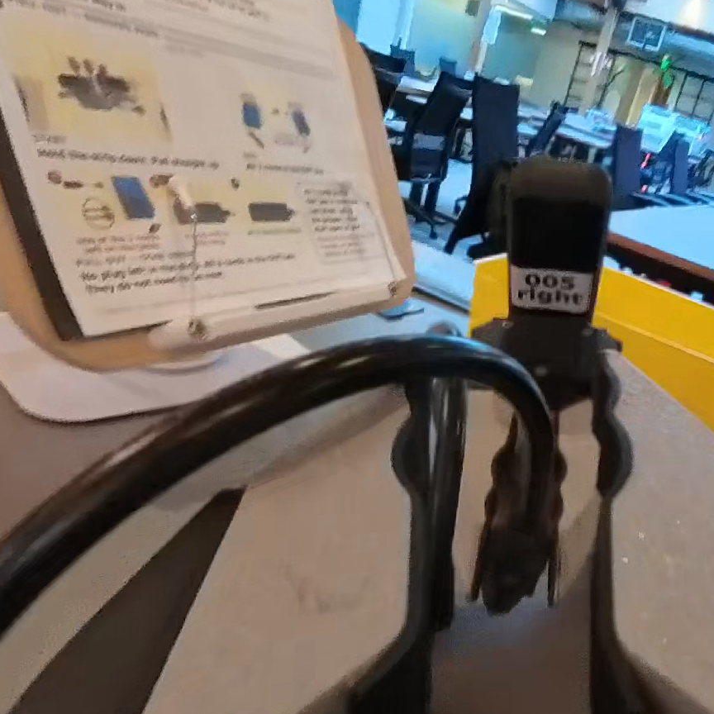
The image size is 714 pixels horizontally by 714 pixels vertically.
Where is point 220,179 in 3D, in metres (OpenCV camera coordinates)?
(-0.075, -0.107, 0.463)

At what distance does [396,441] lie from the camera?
10.3 centimetres

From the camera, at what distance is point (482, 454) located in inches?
10.31

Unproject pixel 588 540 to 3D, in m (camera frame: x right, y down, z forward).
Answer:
(0.087, 0.069, 0.228)

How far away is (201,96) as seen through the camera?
464mm

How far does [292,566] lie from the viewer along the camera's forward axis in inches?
3.29

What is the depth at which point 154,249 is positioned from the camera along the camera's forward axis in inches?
16.48

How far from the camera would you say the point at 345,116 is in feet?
1.878

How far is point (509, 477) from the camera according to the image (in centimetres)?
24.9

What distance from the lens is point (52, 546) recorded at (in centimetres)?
9.0

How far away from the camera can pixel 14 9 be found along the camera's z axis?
1.270 feet
